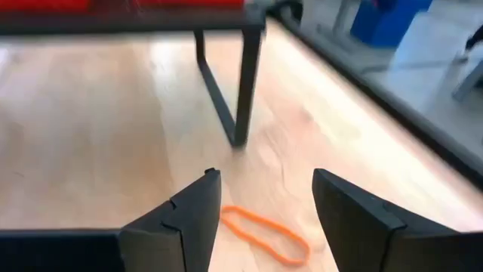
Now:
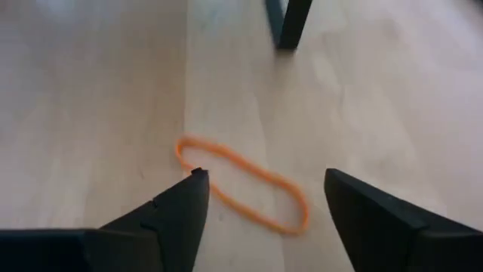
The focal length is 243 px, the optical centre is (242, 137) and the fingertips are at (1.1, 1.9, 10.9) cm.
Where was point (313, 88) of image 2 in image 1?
[263, 170]
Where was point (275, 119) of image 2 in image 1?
[242, 199]
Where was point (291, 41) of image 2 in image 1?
[241, 139]
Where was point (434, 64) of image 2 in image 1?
[338, 137]
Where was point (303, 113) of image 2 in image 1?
[260, 191]
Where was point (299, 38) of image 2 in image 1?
[247, 135]
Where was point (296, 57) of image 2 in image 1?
[247, 150]
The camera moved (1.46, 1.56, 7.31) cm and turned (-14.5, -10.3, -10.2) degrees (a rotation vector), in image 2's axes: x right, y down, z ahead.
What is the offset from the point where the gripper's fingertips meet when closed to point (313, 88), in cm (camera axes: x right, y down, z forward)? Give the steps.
Same point in image 1: (263, 170)
Lens distortion: small
With the camera's turn undone = (263, 170) rotated by (14.5, 10.3, 10.2) degrees = (307, 116)
Shift in y = 116 - 88 = 28 px
Pixels from centre = 116 - 137 = -21 px
Depth = (focal length × move down - pixels from centre × move ahead) / shift = (243 × 1.56 - (-21) × 7.31) / 28 = (379.08 - (-153.51)) / 28 = 532.59 / 28 = 19.0 cm
Right of the camera = (x - centre x) × depth / focal length = (313 - 242) × 19.0 / 243 = 5.6 cm
Down from the camera = (y - centre y) × depth / focal length = (88 - 137) × 19.0 / 243 = -3.8 cm
Offset = (right, down, depth) - fingertips = (5.6, -3.8, 19.0) - (1.1, 1.9, 10.9) = (4.5, -5.7, 8.1) cm
Between the fingers? no
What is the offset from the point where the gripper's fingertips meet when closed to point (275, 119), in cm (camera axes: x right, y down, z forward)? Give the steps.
Same point in image 1: (242, 199)
Lens distortion: small
With the camera's turn undone = (242, 199) rotated by (14.5, 10.3, 10.2) degrees = (280, 140)
Shift in y = 140 - 119 = 21 px
Pixels from centre = 140 - 137 = 3 px
Depth = (focal length × move down - pixels from centre × move ahead) / shift = (243 × 1.56 - 3 × 7.31) / 21 = (379.08 - 21.93) / 21 = 357.15 / 21 = 17.0 cm
Right of the camera = (x - centre x) × depth / focal length = (275 - 242) × 17.0 / 243 = 2.3 cm
Down from the camera = (y - centre y) × depth / focal length = (119 - 137) × 17.0 / 243 = -1.3 cm
Offset = (right, down, depth) - fingertips = (2.3, -1.3, 17.0) - (1.1, 1.9, 10.9) = (1.2, -3.2, 6.1) cm
Between the fingers? no
